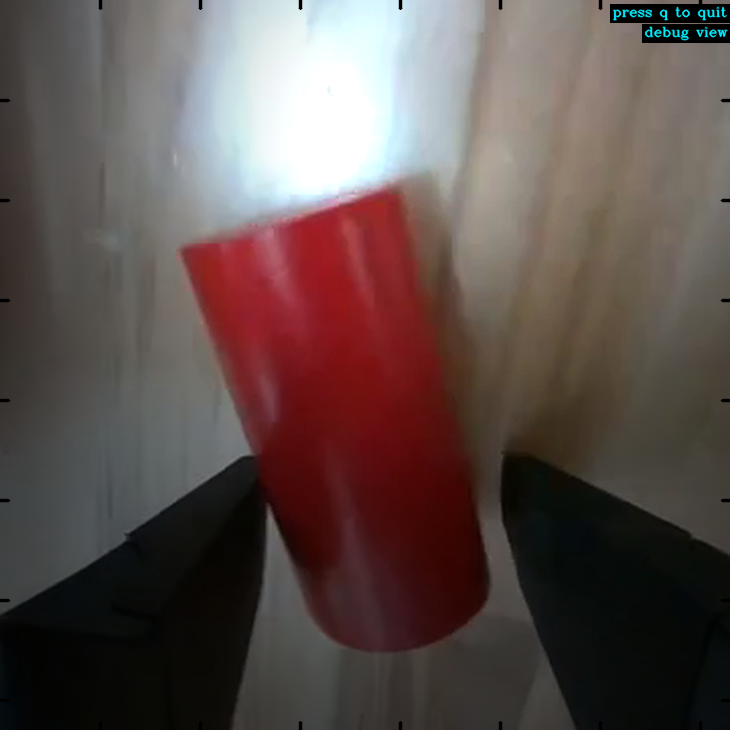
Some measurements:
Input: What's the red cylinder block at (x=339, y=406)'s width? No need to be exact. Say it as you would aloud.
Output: Three centimetres
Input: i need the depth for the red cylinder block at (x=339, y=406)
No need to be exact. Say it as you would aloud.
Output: Eight centimetres
